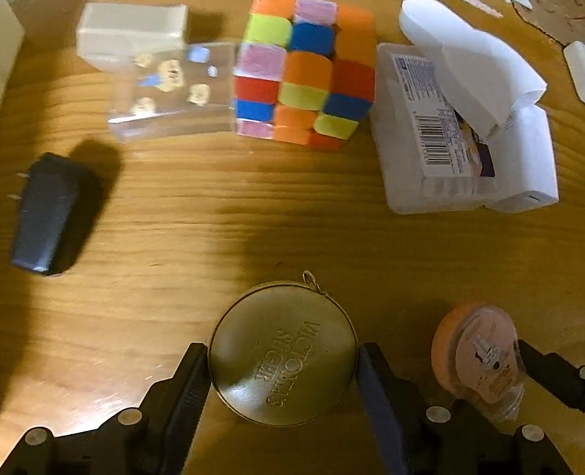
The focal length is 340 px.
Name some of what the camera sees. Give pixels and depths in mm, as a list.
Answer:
- wooden table (226, 239): 157 mm
- round brass tin (283, 354): 105 mm
- puzzle cube (305, 70): 116 mm

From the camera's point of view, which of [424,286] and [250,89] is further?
[424,286]

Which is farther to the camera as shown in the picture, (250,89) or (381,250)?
(381,250)

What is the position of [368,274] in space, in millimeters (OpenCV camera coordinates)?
(38, 18, 163)

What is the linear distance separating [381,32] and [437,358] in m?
0.197

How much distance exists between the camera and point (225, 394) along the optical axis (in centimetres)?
10.4

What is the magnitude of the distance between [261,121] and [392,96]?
62 millimetres

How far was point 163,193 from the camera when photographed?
6.14 inches

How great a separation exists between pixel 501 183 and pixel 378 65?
0.085 metres

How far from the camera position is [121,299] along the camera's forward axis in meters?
0.146

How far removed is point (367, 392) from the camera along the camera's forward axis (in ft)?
0.319

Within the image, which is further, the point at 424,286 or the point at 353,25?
the point at 424,286

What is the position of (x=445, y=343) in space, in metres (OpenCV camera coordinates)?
(0.069, 0.046, 0.133)

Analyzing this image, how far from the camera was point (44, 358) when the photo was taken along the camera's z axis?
136 millimetres

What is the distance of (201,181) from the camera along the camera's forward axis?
0.522ft

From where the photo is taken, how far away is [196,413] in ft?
0.293

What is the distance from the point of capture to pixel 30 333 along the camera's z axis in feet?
0.447
